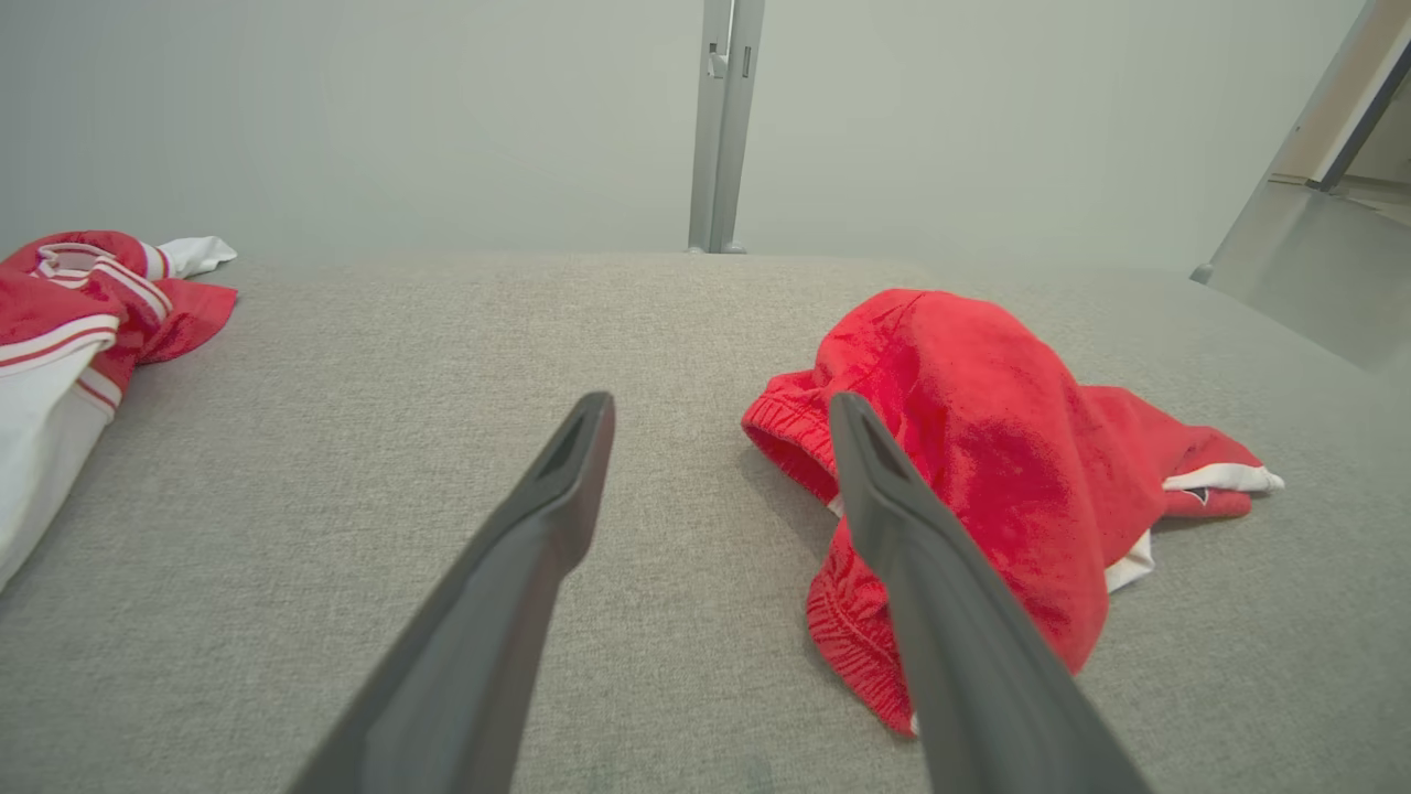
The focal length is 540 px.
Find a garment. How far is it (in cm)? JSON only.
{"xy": [1055, 461], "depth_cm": 17.3}
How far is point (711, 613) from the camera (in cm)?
20.3
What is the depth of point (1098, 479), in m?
0.187
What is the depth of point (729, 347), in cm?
33.6
